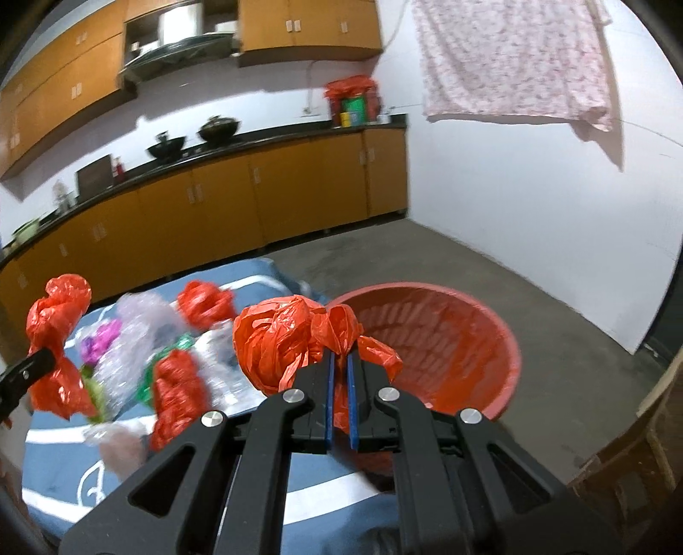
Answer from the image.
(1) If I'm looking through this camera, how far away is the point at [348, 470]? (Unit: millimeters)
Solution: Maybe 185 mm.
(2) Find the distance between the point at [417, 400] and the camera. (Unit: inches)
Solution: 2.9 in.
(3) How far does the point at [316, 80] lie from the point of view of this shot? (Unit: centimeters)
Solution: The depth is 177.1 cm.
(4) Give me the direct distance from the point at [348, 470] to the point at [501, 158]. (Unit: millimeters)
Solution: Looks like 1466 mm.
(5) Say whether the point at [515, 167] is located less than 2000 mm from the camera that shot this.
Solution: yes
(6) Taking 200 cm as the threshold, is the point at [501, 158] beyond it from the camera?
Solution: no
